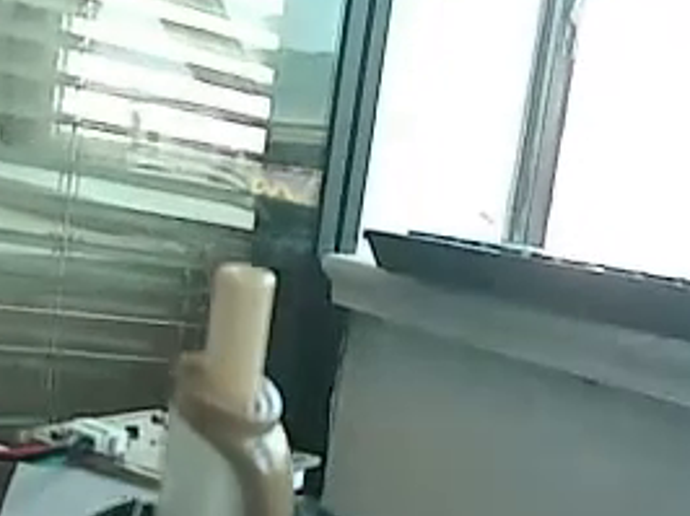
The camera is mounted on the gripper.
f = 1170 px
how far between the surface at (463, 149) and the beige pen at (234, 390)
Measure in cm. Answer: 72.9
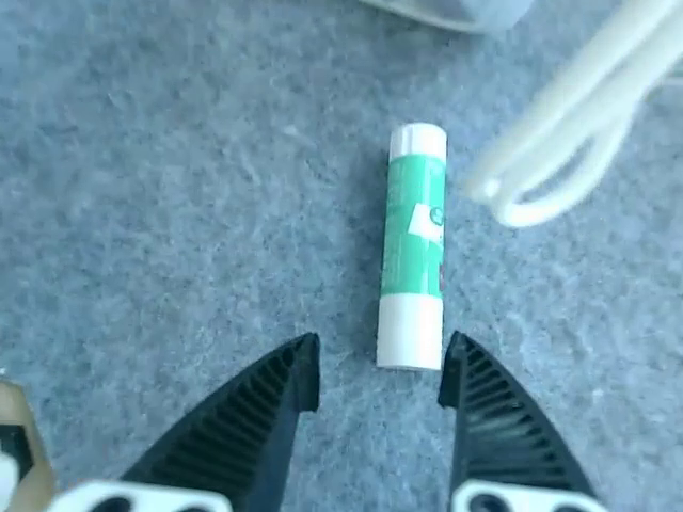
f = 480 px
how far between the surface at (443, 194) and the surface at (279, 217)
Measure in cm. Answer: 5.8
